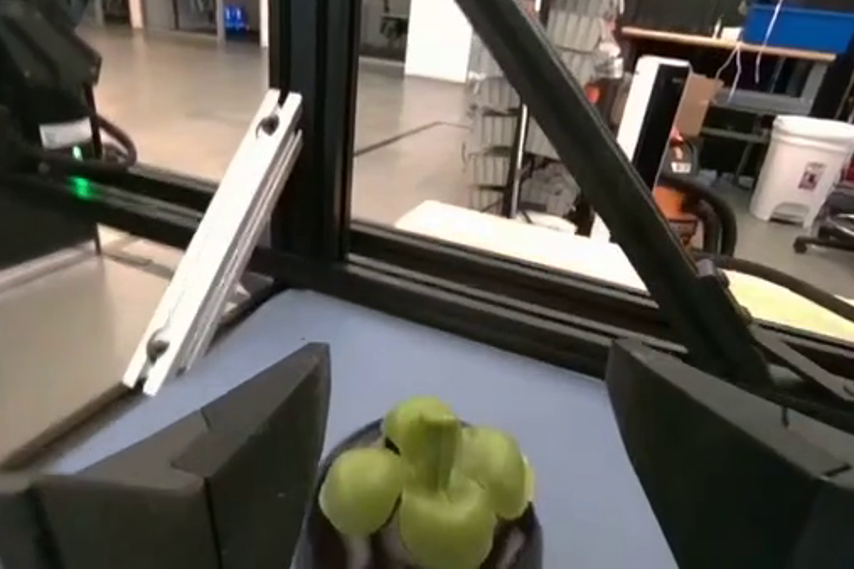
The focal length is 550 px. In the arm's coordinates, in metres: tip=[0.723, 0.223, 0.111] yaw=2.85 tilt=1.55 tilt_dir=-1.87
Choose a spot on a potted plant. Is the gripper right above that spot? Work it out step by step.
Potted plant: pixel (421, 507)
Going straight down, the gripper lands at: (459, 441)
Error right in the image ~ -0.009 m
Error up in the image ~ -0.013 m
Image right, in the arm's axes = (cos(yaw), sin(yaw)) = (cos(2.85), sin(2.85)) = (-0.958, 0.287)
Image up, in the arm's axes = (-sin(yaw), cos(yaw)) = (-0.287, -0.958)
Move = error right * image right + error up * image up = -0.009 * (-0.958, 0.287) + (-0.013) * (-0.287, -0.958) = (0.012, 0.010) m
Target = tip + move = (0.723, 0.223) + (0.012, 0.010) = (0.735, 0.233) m
Distance to move = sqrt(0.012**2 + 0.010**2) = 0.016 m
Lined up (within 0.02 m)? 0.016 < 0.02, so yes
